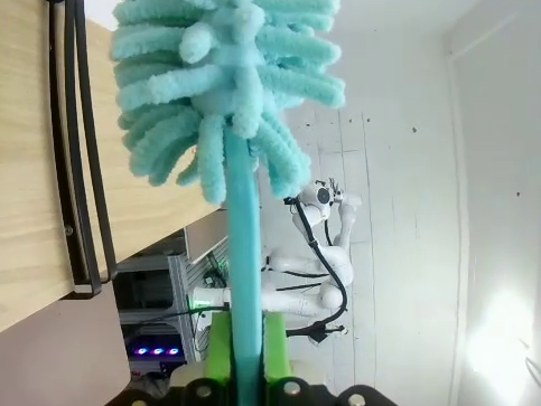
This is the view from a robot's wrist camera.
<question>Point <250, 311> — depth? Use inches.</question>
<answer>Somewhere near 4.7 in.</answer>
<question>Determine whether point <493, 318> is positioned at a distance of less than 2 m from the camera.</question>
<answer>No.</answer>
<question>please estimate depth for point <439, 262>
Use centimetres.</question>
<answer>Somewhere near 326.8 cm.</answer>
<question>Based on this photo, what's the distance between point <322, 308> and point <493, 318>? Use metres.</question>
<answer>roughly 1.642 m</answer>
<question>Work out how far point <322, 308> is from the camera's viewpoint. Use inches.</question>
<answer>73.2 in or so.</answer>
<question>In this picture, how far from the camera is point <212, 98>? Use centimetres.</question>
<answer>11.1 cm from the camera.</answer>
